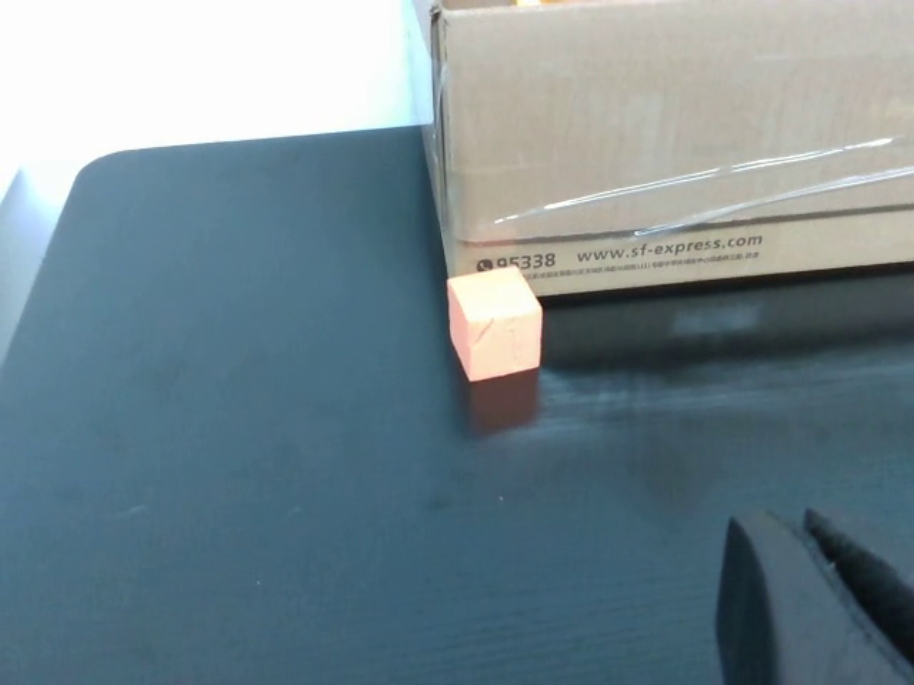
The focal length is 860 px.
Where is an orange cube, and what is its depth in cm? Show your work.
Location: (496, 323)
Endpoints: (486, 272), (506, 375)
Size in pixels = sqrt((506 - 486)^2 + (375 - 272)^2) = 105 px
Physical size: about 5.0 cm
Distance from the camera = focal length * physical size / size in pixels = 860 * 5.0 / 105 = 41.0 cm
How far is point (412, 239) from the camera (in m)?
0.50
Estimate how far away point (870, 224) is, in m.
0.43
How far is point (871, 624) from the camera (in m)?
0.09
